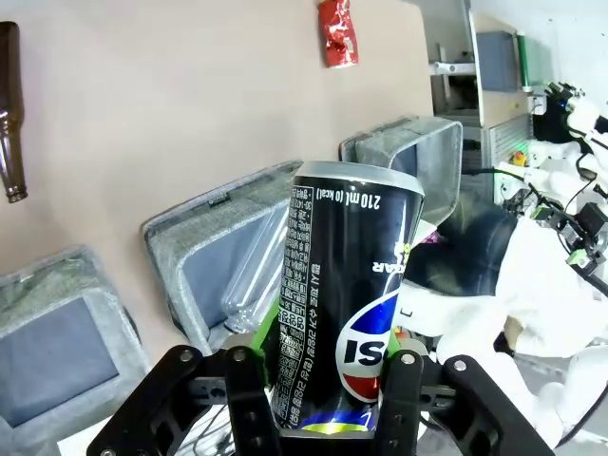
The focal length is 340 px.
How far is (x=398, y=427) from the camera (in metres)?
0.079

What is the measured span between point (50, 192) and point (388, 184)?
1.172 feet

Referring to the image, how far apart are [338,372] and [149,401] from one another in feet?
0.206

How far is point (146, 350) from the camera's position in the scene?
0.398 metres

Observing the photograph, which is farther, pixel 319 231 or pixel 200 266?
pixel 200 266

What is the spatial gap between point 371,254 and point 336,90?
0.435 meters

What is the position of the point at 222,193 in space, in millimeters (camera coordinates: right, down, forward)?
(-101, -49, 418)

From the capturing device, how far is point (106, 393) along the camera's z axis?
0.368 m

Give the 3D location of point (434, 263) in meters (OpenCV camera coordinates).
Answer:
(0.287, 0.067, 0.718)

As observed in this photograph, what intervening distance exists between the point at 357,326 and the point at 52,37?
403 millimetres

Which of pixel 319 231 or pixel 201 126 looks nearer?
pixel 319 231

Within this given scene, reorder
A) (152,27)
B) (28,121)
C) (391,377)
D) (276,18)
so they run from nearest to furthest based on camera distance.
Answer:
(391,377), (28,121), (152,27), (276,18)

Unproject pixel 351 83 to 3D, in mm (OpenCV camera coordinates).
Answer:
(72, -230, 493)

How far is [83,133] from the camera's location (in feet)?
1.007

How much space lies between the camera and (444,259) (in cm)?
71.2

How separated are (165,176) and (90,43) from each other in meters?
0.183

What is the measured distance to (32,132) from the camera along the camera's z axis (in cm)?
27.2

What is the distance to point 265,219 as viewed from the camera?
0.462 meters

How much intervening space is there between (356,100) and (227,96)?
0.698 feet

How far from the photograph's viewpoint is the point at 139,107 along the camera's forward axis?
0.336m

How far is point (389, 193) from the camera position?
0.103 meters

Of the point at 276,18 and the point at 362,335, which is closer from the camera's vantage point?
the point at 362,335

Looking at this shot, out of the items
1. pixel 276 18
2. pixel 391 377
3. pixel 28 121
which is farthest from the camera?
pixel 276 18
